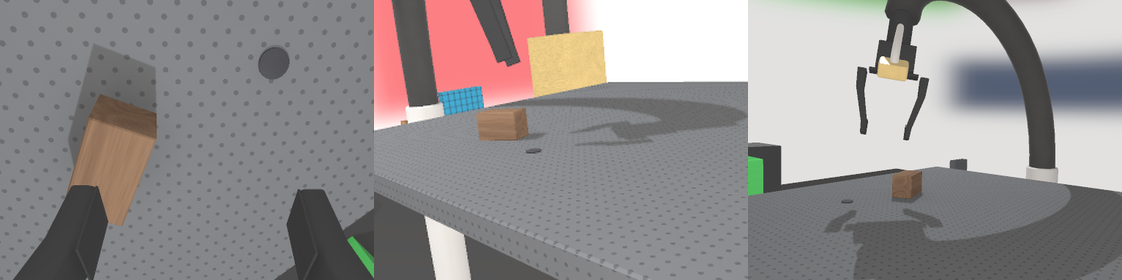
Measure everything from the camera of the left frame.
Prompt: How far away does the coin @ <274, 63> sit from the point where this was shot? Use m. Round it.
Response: roughly 0.22 meters

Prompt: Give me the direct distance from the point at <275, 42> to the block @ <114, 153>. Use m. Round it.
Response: roughly 0.12 meters

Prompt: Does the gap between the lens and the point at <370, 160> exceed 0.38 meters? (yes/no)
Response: no

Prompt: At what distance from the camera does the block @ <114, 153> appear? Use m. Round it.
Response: roughly 0.19 meters

